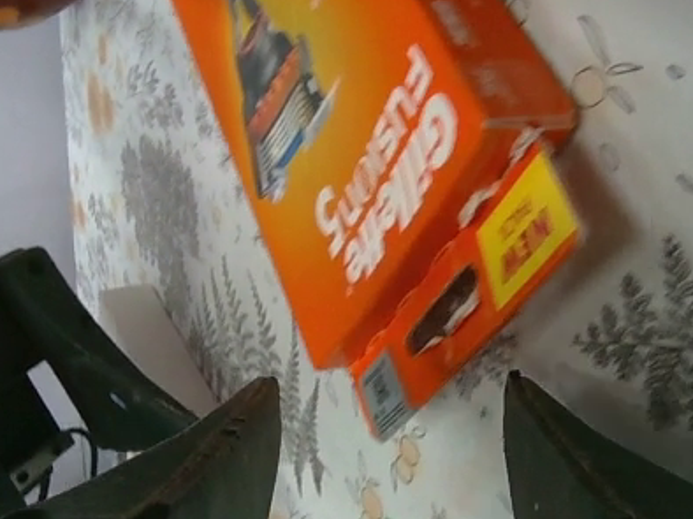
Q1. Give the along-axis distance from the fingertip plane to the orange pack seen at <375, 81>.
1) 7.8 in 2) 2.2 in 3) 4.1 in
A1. 2)

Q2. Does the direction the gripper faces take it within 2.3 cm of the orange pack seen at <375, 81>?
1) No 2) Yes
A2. 1)

